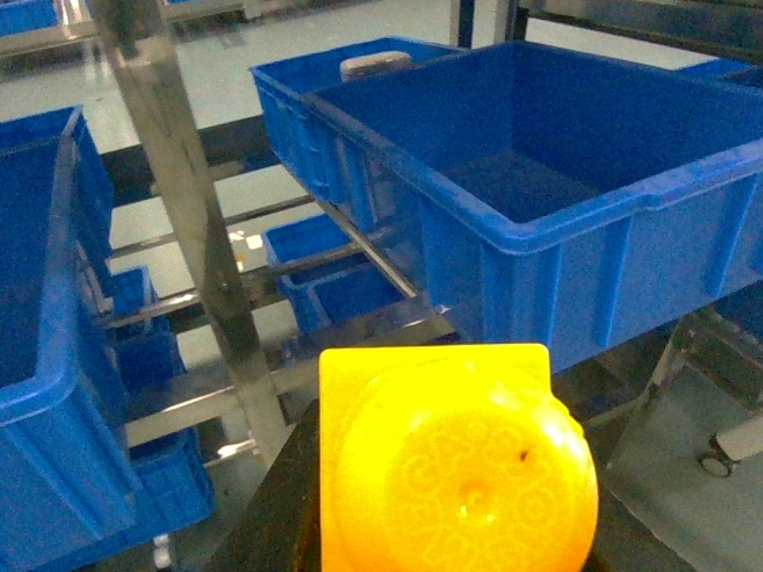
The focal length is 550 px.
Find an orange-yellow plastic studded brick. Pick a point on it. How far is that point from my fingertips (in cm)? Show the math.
Where the fingertips would meet: at (412, 421), depth ≈ 10.0 cm
Orange-yellow plastic studded brick: at (458, 476), depth ≈ 6.1 cm
Forward = object depth − fingertip depth = 6.1 − 10.0 = -3.9 cm
Right of the fingertips ≈ 0.2 cm
Down from the fingertips ≈ -0.3 cm
Distance = √(forward² + right² + down²) = √((-3.9)² + 0.2² + (-0.3)²) = 3.9 cm
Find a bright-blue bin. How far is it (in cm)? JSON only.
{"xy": [664, 201], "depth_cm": 39.9}
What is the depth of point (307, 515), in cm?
7.2
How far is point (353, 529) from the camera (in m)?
0.063
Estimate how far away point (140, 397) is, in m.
0.543
